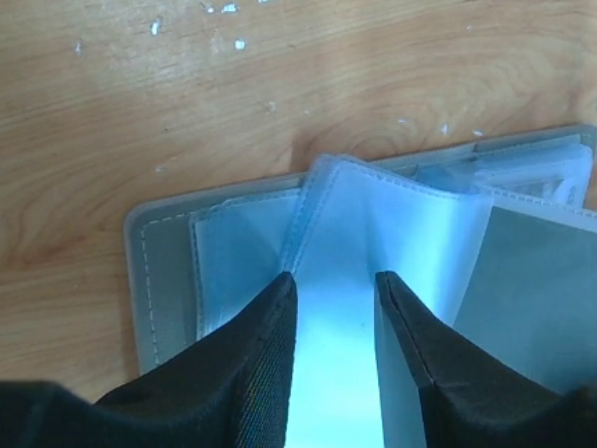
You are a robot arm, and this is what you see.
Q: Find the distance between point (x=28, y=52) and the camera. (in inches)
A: About 4.2 inches
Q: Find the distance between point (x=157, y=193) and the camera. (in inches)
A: About 5.1 inches
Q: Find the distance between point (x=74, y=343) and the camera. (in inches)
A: About 5.3 inches
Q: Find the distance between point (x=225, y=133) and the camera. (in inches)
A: About 5.2 inches
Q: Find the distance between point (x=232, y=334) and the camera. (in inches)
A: About 3.9 inches
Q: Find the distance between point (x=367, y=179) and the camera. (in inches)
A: About 5.6 inches
